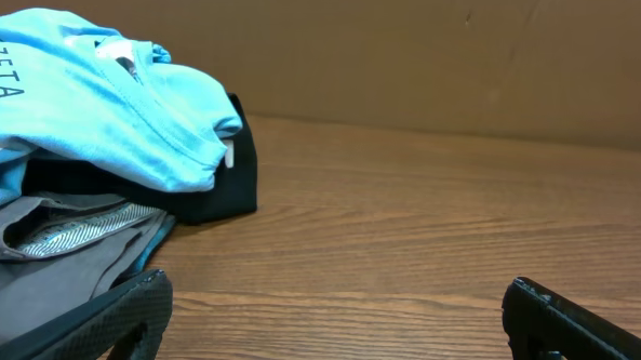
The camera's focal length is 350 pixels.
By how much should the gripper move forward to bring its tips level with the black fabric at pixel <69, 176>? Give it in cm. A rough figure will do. 17 cm from the fingertips.
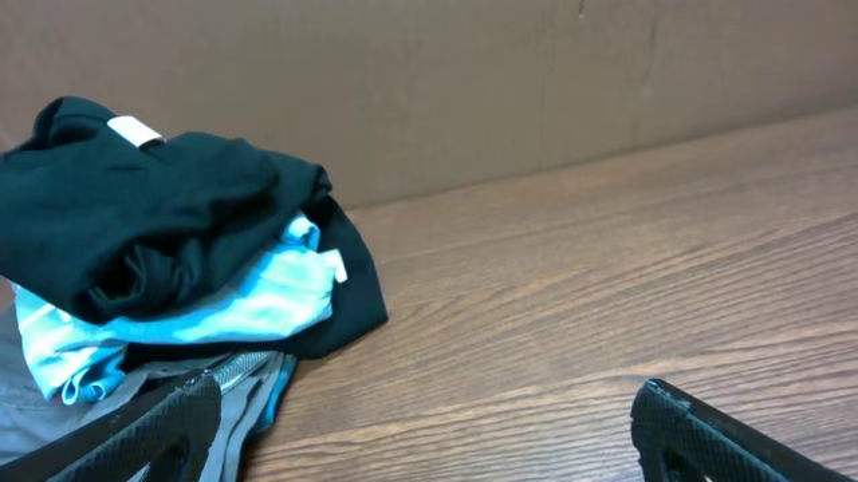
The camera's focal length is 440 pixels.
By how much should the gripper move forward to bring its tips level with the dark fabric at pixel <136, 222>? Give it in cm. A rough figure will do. 16 cm from the fingertips.
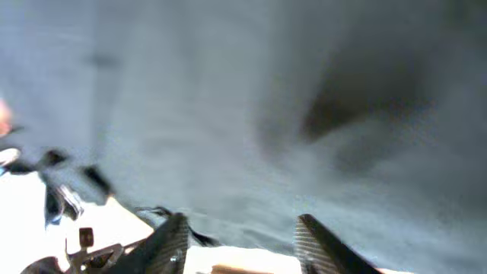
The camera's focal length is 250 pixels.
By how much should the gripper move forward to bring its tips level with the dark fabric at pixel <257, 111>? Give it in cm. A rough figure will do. 4 cm from the fingertips.
